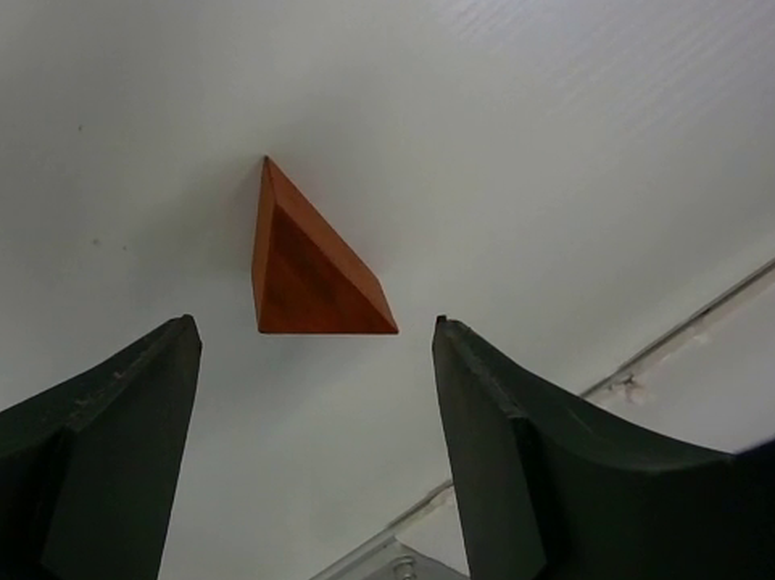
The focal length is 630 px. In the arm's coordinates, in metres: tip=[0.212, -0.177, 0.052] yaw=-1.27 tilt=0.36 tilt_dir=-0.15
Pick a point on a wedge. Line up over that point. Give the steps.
Wedge: at (306, 260)
Where the gripper would land: (300, 277)
Gap right in the picture ≈ 0.002 m
Gap up in the picture ≈ 0.006 m
Picture right, in the arm's axes = (cos(yaw), sin(yaw)) = (cos(-1.27), sin(-1.27)) = (0.296, -0.955)
Picture up, in the arm's axes = (-sin(yaw), cos(yaw)) = (0.955, 0.296)
Move = gap right × picture right + gap up × picture up = 0.002 × (0.296, -0.955) + 0.006 × (0.955, 0.296) = (0.006, 0.000) m
Target = tip + move = (0.212, -0.177) + (0.006, 0.000) = (0.218, -0.177) m
Length of the move = √(0.006² + 0.000²) = 0.006 m
Lined up before the move (within 0.02 m)? 0.006 < 0.02, so yes
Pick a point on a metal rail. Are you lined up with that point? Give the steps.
Metal rail: at (722, 305)
Where the gripper would land: (300, 277)
Gap right in the picture ≈ 0.168 m
Gap up in the picture ≈ -0.052 m
Picture right, in the arm's axes = (cos(yaw), sin(yaw)) = (cos(-1.27), sin(-1.27)) = (0.296, -0.955)
Picture up, in the arm's axes = (-sin(yaw), cos(yaw)) = (0.955, 0.296)
Move = gap right × picture right + gap up × picture up = 0.168 × (0.296, -0.955) + (-0.052) × (0.955, 0.296) = (0.000, -0.176) m
Target = tip + move = (0.212, -0.177) + (0.000, -0.176) = (0.212, -0.353) m
Length of the move = √(0.000² + (-0.176)²) = 0.176 m
Lined up (within 0.02 m)? 0.176 ≥ 0.02, so no
